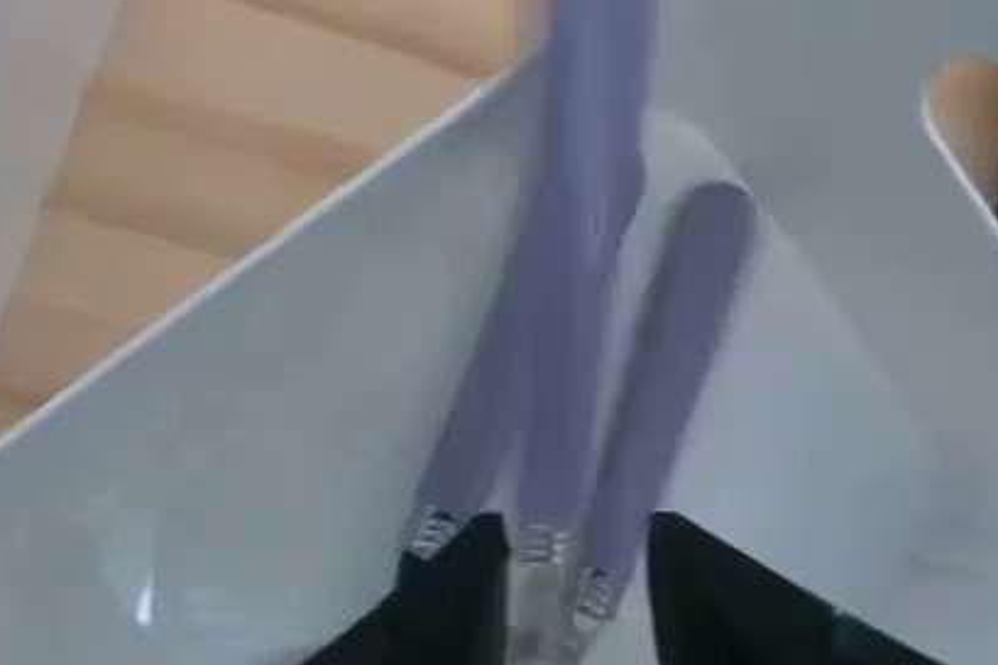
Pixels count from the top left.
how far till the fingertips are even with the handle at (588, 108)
About 84 mm.
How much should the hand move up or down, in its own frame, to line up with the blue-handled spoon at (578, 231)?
Move the gripper 31 mm up.
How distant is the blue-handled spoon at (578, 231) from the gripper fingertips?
80 mm, roughly.
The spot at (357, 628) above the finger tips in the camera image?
Nope.
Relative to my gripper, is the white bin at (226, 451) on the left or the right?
Hmm, left.
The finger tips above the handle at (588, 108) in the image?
Nope.
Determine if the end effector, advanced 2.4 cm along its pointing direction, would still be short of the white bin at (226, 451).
yep
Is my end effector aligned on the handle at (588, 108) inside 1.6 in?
nope
